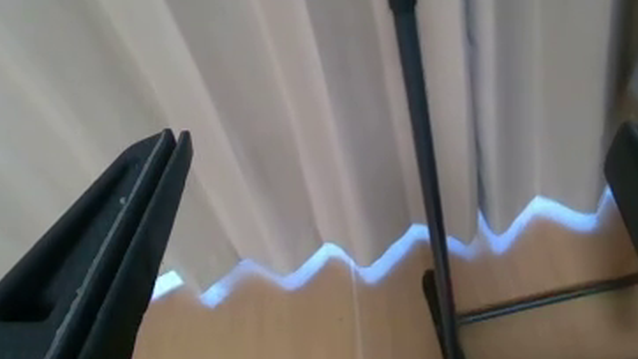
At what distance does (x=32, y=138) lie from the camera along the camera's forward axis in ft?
2.978

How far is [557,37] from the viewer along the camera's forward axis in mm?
821

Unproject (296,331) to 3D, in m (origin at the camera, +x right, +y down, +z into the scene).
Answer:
(-0.041, 0.289, 1.108)

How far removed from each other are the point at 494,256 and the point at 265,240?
1.444ft

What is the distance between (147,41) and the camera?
79.5 centimetres

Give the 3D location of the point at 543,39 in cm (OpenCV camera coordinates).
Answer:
(33.1, -20.8, 82.7)

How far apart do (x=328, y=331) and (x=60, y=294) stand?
102.1 cm

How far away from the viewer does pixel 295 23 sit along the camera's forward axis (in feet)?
2.468

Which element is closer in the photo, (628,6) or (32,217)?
(628,6)

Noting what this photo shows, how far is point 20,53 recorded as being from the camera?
2.585ft

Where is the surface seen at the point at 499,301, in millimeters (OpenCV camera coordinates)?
(330, 223, 1039)

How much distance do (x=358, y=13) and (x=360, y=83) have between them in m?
0.113

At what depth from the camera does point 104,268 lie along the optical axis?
114 mm

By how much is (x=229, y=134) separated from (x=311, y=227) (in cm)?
31.4

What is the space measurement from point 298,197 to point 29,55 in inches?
19.08

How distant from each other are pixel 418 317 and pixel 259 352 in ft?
1.002

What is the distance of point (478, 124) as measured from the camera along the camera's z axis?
2.949ft

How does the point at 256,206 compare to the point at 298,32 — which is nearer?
the point at 298,32

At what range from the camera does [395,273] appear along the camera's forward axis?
3.699ft

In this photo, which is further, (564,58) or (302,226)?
(302,226)

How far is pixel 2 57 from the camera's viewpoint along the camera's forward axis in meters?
0.795
